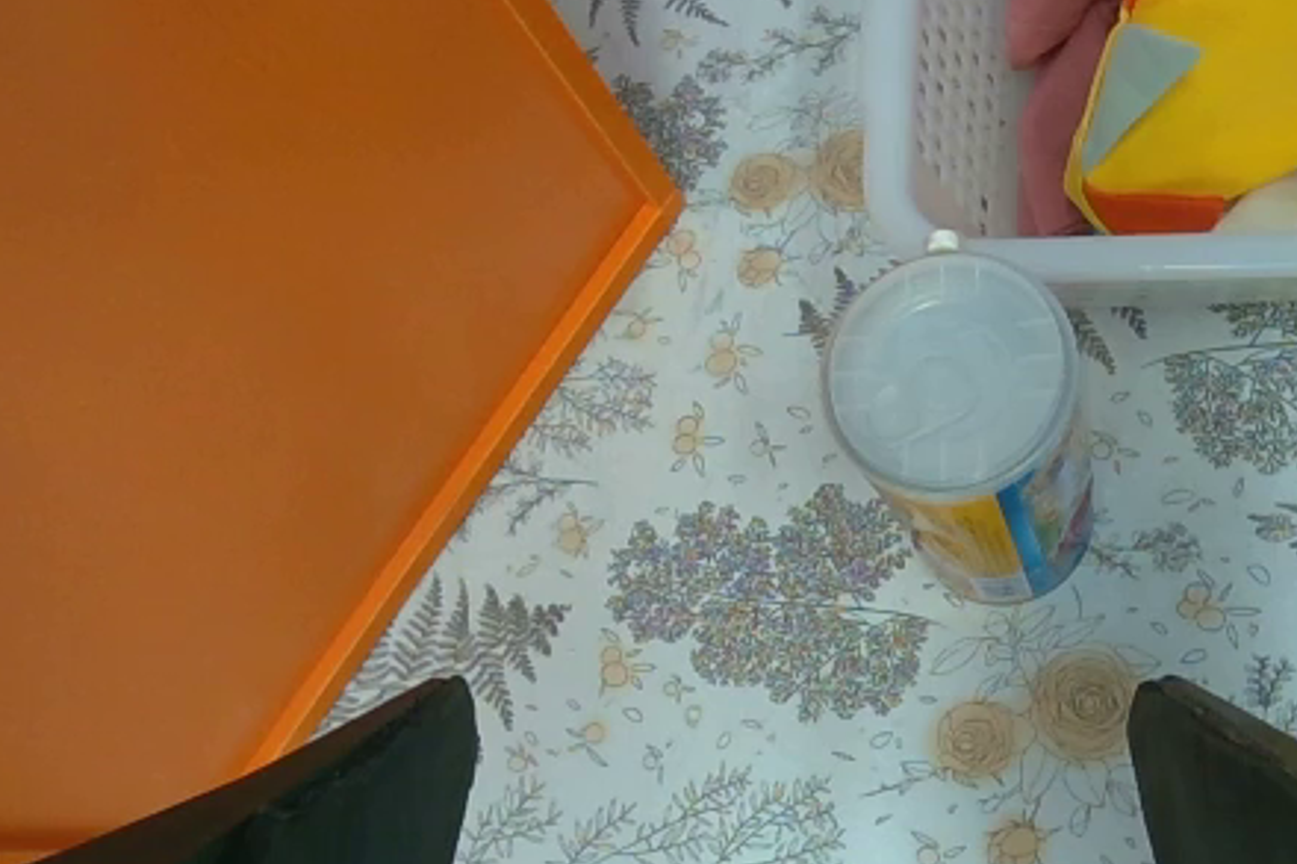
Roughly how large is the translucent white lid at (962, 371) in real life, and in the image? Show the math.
Real span: about 6.3 cm
Edge pixels: (826, 371), (1074, 371)
Apparent span = 1074 - 826 = 248 px
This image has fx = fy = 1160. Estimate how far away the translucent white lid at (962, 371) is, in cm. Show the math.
Depth = focal length * real span / apparent span = 1160 * 6.3 / 248 = 29.5 cm
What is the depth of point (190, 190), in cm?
31.5
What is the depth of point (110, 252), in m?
0.306
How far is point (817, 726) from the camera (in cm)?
42.3
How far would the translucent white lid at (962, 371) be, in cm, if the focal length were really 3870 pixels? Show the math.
Depth = focal length * real span / apparent span = 3870 * 6.3 / 248 = 98.3 cm
